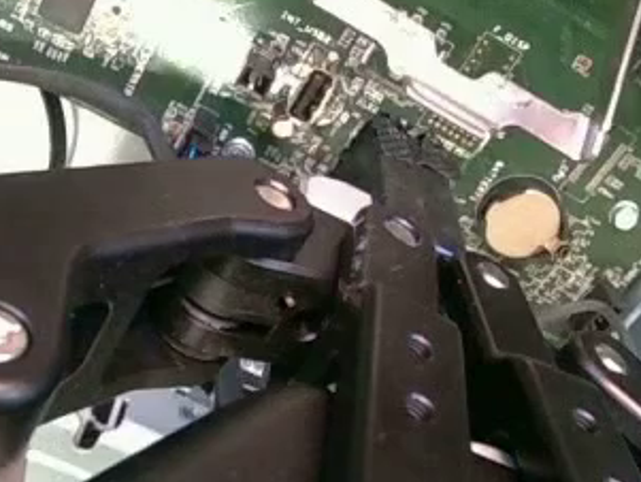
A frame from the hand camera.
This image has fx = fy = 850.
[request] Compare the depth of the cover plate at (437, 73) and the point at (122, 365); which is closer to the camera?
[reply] point at (122, 365)
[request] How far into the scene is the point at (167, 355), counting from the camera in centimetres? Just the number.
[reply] 11.0
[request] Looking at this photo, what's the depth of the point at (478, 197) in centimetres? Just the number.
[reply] 21.8
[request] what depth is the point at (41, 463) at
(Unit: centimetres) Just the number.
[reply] 15.5
